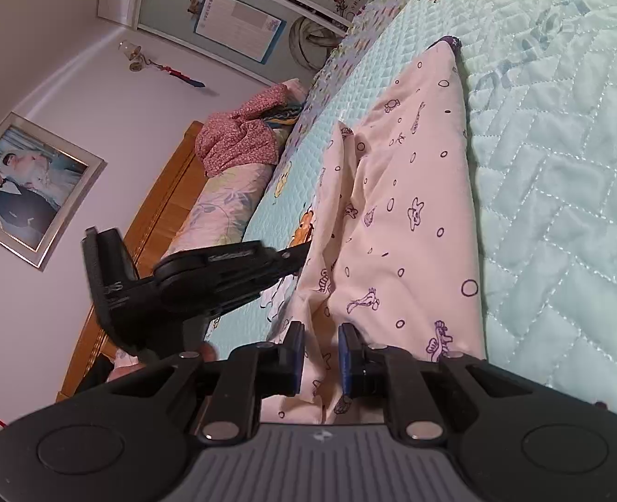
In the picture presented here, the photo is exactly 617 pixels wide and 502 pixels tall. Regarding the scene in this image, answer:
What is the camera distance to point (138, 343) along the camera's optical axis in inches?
8.68

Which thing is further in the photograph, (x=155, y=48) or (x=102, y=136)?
(x=155, y=48)

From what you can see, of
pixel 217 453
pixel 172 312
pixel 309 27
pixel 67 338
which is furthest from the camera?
pixel 309 27

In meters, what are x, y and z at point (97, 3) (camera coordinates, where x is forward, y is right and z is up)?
(1.843, -1.743, 1.972)

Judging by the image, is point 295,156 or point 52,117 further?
point 52,117

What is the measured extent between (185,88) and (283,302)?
2.26 m

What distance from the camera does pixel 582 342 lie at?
0.197 ft

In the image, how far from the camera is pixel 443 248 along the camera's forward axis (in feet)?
0.39

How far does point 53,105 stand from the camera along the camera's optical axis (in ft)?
5.35

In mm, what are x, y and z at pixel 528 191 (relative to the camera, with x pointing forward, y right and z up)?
(98, 73, 20)

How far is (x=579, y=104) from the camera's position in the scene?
83mm

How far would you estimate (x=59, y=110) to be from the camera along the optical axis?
5.386 ft

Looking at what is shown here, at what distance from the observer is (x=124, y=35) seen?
6.667 ft

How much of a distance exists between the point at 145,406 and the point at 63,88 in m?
2.56

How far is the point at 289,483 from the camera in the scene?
0.04m

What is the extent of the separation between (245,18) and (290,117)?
48.46 inches

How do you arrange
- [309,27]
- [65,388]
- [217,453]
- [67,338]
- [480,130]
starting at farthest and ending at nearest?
[309,27], [67,338], [65,388], [480,130], [217,453]

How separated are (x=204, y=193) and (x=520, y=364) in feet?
4.31

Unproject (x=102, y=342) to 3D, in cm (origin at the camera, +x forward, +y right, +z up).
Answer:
(127.9, -90.2, -39.7)

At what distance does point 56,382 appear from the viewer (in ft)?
4.01

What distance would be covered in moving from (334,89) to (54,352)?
1627 millimetres

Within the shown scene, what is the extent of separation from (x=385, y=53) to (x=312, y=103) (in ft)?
2.29
